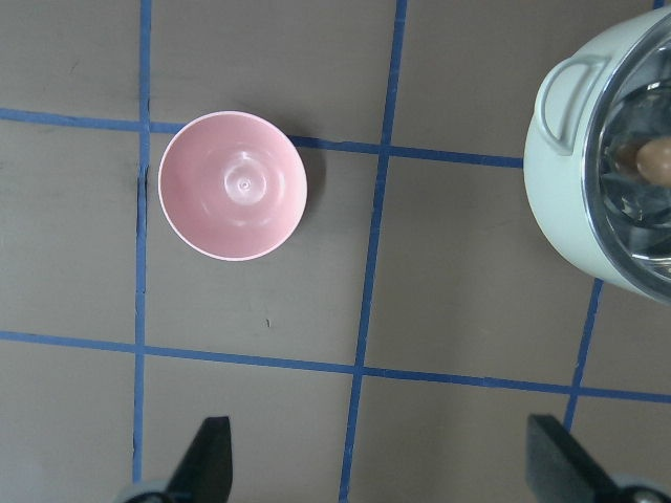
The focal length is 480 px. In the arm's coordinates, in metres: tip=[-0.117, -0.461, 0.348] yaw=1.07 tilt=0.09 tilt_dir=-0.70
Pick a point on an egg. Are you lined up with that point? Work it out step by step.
Egg: pixel (653, 157)
Where the gripper would land: (356, 244)
Gap right in the image ≈ 0.259 m
Gap up in the image ≈ 0.086 m
Image right, in the arm's axes = (cos(yaw), sin(yaw)) = (cos(1.07), sin(1.07)) = (0.480, 0.877)
Image up, in the arm's axes = (-sin(yaw), cos(yaw)) = (-0.877, 0.480)
Move = gap right * image right + gap up * image up = 0.259 * (0.480, 0.877) + 0.086 * (-0.877, 0.480) = (0.049, 0.268) m
Target = tip + move = (-0.117, -0.461) + (0.049, 0.268) = (-0.068, -0.193) m
Distance to move = sqrt(0.049^2 + 0.268^2) = 0.272 m
Lined up (within 0.02 m)? 0.272 >= 0.02, so no
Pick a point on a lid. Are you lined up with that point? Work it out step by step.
Lid: pixel (627, 149)
Where the gripper would land: (356, 244)
Gap right in the image ≈ 0.243 m
Gap up in the image ≈ 0.094 m
Image right, in the arm's axes = (cos(yaw), sin(yaw)) = (cos(1.07), sin(1.07)) = (0.480, 0.877)
Image up, in the arm's axes = (-sin(yaw), cos(yaw)) = (-0.877, 0.480)
Move = gap right * image right + gap up * image up = 0.243 * (0.480, 0.877) + 0.094 * (-0.877, 0.480) = (0.034, 0.258) m
Target = tip + move = (-0.117, -0.461) + (0.034, 0.258) = (-0.083, -0.203) m
Distance to move = sqrt(0.034^2 + 0.258^2) = 0.260 m
Lined up (within 0.02 m)? 0.260 >= 0.02, so no
